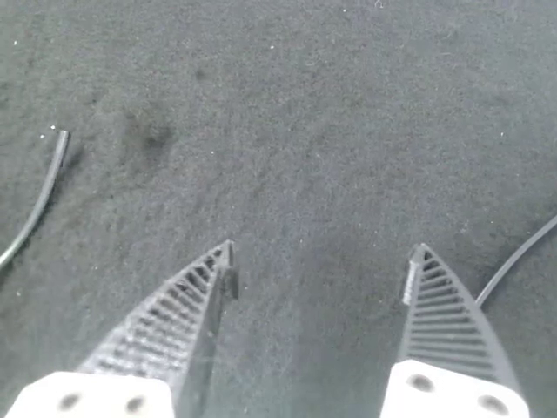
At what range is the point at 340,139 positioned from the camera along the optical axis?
0.627 ft

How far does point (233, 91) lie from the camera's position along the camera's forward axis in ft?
0.67

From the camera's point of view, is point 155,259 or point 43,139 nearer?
point 155,259

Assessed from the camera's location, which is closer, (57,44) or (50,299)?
(50,299)

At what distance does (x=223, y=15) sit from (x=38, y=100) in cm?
10.9

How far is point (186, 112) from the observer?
0.20 m

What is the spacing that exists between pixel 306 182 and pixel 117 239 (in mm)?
91

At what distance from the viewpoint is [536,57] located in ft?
0.66

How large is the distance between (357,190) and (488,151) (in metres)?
0.06

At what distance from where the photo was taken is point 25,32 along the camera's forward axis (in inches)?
8.83

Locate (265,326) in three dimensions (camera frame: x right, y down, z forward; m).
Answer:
(-0.004, 0.051, 0.164)

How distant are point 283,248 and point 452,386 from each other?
0.349 feet

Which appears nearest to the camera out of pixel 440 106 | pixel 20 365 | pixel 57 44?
pixel 20 365

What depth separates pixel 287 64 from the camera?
0.21 metres

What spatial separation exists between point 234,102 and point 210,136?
2.2 centimetres

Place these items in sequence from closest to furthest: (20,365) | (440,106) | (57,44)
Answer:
(20,365) < (440,106) < (57,44)

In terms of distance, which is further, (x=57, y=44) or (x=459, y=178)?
(x=57, y=44)

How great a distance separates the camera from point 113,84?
20.9 cm

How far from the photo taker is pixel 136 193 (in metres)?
0.19

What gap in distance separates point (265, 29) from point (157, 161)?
0.09 meters

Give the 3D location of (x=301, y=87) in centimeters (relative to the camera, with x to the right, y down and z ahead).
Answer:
(1.4, -5.9, 20.2)

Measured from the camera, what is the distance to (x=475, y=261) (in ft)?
0.55

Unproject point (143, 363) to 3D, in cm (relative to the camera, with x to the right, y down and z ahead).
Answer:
(-2.6, 3.2, 7.9)
